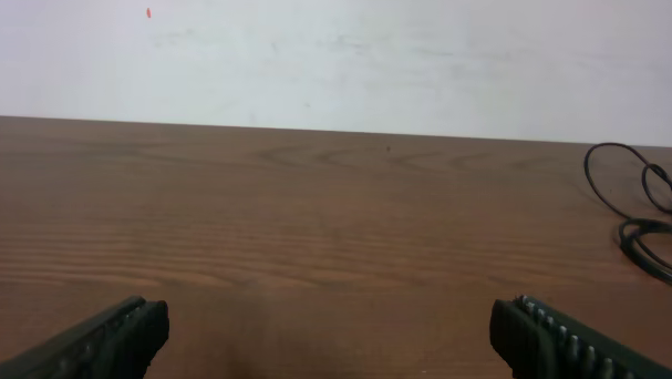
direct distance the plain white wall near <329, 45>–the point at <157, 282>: 402 mm
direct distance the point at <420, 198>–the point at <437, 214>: 35 mm
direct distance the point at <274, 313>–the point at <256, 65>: 389 mm
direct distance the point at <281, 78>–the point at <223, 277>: 346 mm
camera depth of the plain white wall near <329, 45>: 539 mm
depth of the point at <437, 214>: 431 mm
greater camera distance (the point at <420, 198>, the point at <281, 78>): the point at <281, 78>
